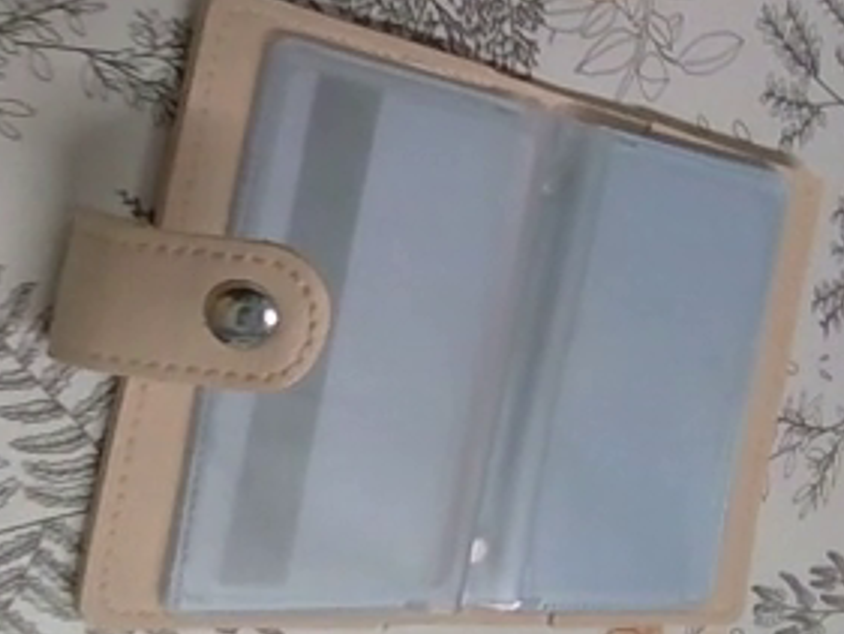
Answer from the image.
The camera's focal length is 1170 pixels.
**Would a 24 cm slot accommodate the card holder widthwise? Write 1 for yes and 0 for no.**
1

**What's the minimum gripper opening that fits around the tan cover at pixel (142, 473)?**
Around 10.3 cm.

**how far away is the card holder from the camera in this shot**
Around 21.7 cm.

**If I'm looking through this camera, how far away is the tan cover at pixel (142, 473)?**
Around 18.6 cm.

